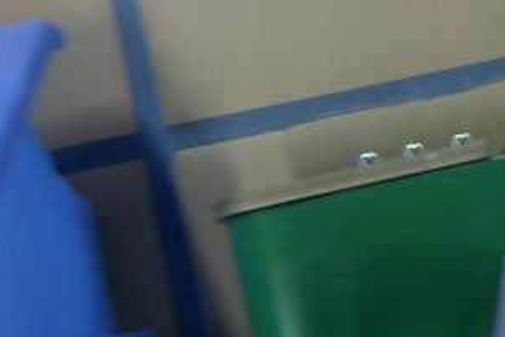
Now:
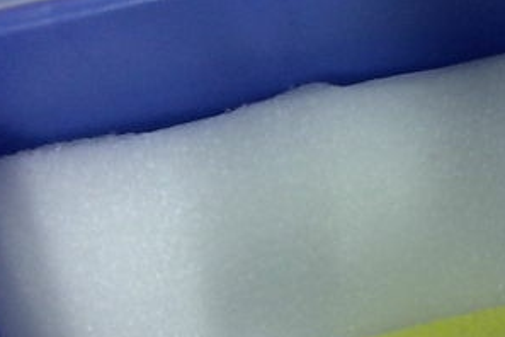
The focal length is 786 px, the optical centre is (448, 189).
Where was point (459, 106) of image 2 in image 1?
out of view
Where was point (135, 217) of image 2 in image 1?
out of view
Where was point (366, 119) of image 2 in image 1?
out of view
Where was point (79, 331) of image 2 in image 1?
out of view
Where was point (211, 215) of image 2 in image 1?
out of view
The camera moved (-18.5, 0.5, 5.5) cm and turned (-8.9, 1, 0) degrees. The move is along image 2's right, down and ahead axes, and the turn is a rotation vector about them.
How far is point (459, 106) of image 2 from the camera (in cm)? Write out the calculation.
In image 1: out of view, so can't triangulate
Depth ≈ 19.1 cm
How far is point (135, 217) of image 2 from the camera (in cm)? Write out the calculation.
In image 1: out of view, so can't triangulate
Depth ≈ 18.6 cm
